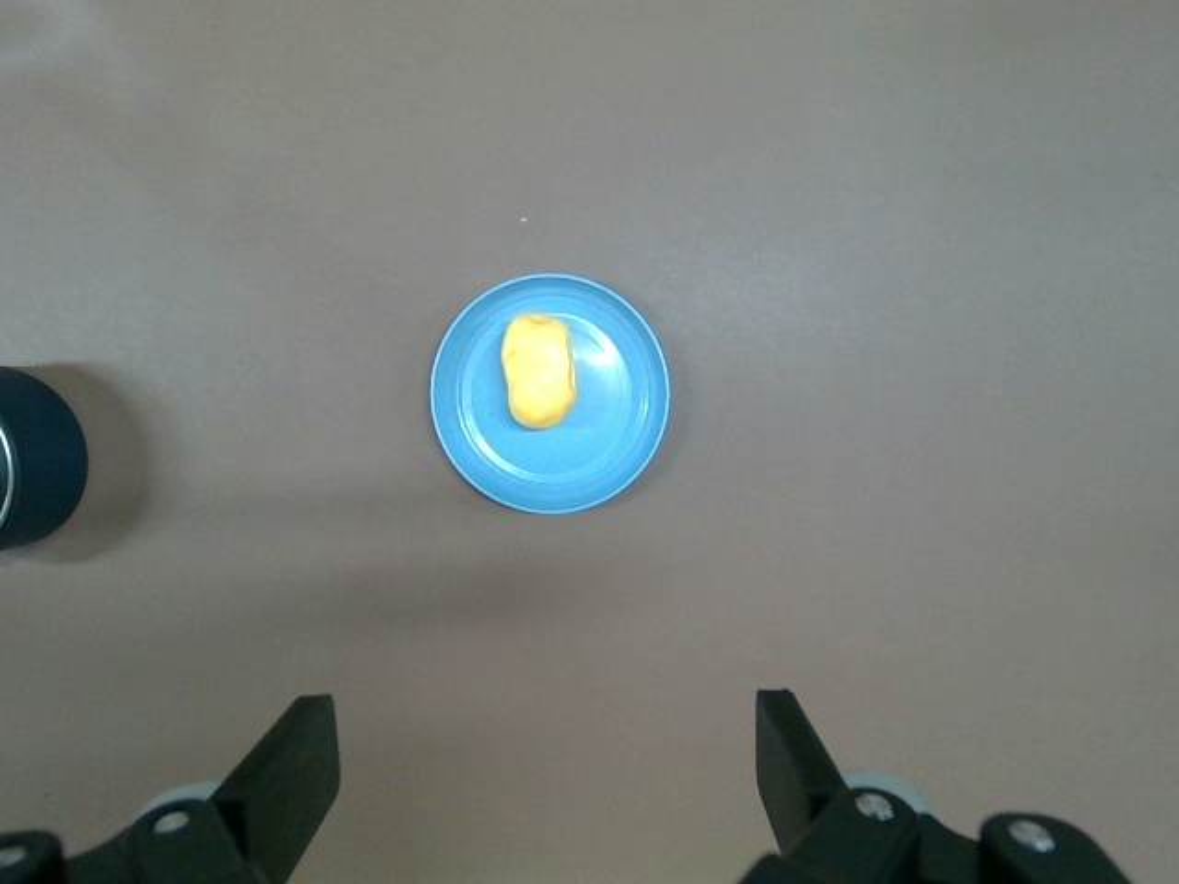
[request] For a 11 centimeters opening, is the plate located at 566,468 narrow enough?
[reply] No
